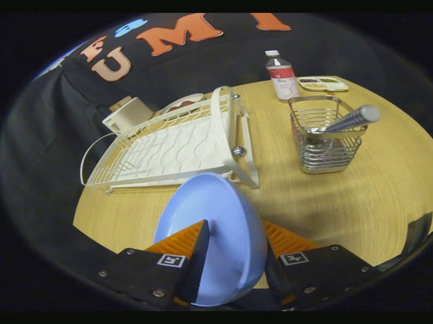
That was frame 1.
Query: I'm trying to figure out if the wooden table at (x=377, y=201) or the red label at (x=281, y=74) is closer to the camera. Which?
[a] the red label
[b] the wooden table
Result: [b] the wooden table
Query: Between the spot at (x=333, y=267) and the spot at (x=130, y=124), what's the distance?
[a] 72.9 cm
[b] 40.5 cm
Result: [a] 72.9 cm
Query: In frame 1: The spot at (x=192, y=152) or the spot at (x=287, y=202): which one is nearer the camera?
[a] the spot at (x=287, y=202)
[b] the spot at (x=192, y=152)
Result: [a] the spot at (x=287, y=202)
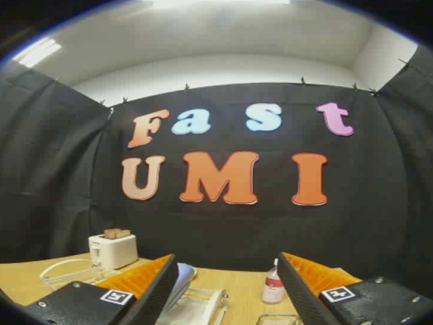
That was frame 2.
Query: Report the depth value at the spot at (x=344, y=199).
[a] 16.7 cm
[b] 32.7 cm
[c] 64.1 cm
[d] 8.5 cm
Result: [c] 64.1 cm
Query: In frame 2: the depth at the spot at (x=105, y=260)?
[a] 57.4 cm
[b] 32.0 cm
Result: [a] 57.4 cm
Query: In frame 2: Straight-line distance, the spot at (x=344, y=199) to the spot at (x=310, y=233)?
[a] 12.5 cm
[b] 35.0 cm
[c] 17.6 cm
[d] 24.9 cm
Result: [c] 17.6 cm
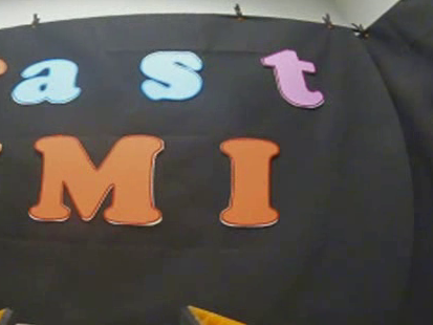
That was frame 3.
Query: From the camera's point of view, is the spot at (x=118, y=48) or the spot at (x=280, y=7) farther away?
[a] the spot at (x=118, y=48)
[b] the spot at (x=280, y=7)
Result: [b] the spot at (x=280, y=7)
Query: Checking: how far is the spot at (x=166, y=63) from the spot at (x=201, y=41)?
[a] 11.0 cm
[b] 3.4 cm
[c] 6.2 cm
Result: [a] 11.0 cm
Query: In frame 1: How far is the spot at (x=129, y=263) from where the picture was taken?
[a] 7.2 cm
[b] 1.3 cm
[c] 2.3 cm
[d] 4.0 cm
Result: [a] 7.2 cm
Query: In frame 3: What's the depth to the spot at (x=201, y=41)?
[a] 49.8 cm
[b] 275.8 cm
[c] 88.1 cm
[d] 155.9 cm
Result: [c] 88.1 cm
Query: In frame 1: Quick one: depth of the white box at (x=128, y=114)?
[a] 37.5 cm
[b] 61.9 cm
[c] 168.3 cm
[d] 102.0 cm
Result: [b] 61.9 cm
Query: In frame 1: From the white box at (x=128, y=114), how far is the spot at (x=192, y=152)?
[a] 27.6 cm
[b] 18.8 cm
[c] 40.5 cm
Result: [c] 40.5 cm
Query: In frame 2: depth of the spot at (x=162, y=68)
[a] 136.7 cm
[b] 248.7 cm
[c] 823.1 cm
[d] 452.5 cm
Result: [a] 136.7 cm
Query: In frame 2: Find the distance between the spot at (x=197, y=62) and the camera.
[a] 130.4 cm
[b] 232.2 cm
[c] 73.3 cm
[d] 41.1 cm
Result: [a] 130.4 cm
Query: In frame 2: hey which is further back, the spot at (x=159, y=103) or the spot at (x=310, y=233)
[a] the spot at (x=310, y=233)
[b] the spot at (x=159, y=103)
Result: [b] the spot at (x=159, y=103)
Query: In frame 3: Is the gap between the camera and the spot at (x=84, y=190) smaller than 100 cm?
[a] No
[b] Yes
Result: [b] Yes
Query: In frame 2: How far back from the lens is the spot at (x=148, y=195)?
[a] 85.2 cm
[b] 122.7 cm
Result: [a] 85.2 cm
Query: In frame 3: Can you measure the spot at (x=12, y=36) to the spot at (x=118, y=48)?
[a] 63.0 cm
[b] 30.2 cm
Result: [b] 30.2 cm
